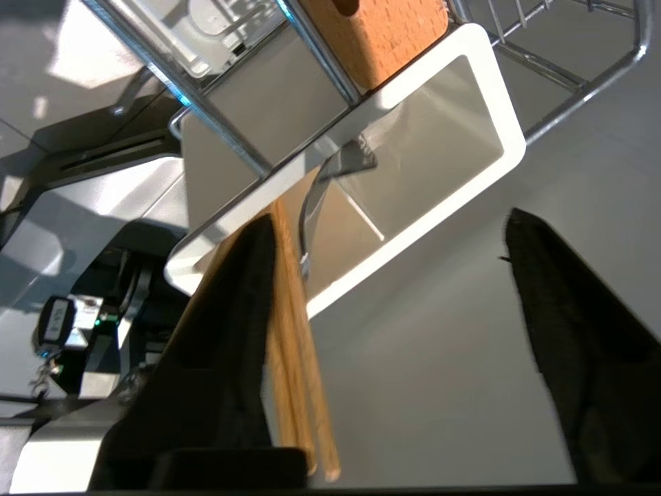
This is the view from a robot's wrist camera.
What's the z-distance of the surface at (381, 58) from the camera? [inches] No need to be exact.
Its depth is about 6 inches.
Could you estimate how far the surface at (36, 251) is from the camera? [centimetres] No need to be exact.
I'd estimate 52 centimetres.
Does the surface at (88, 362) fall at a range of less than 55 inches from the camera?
yep
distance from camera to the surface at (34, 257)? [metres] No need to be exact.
Its depth is about 0.52 metres.
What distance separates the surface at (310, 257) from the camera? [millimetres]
I'd estimate 230 millimetres.
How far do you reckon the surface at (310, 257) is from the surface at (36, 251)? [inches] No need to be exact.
Roughly 17 inches in a straight line.
